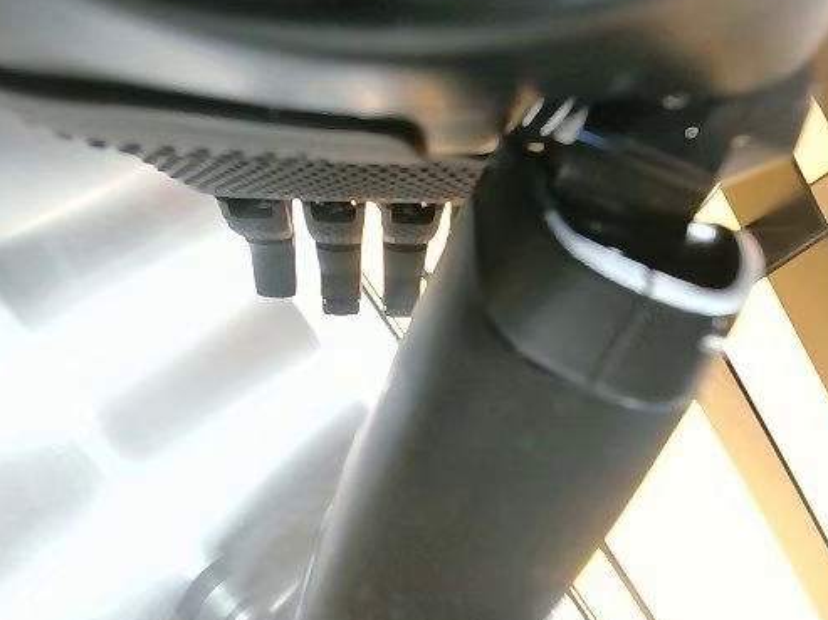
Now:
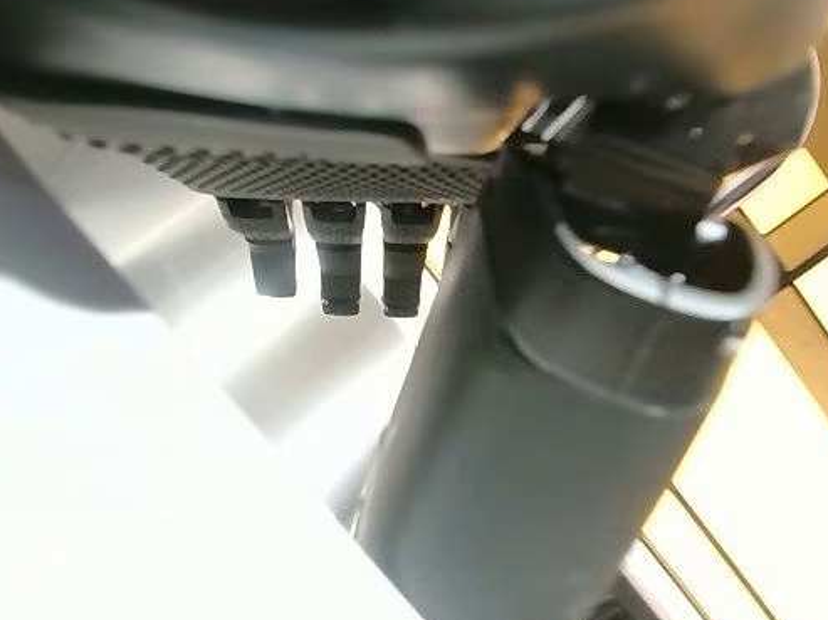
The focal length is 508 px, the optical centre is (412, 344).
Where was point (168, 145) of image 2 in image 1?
on the gripper
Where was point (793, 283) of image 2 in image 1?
hidden
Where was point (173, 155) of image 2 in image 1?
on the gripper
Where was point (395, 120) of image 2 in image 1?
on the gripper
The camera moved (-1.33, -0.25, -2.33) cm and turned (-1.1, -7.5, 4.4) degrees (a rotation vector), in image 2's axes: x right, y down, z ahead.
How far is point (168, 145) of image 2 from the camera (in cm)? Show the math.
In image 1: it moves with the camera, so can't triangulate
Depth by eye ≈ 6.4 cm
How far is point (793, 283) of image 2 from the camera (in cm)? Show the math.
In image 1: hidden, so can't triangulate
Depth by eye ≈ 54.9 cm
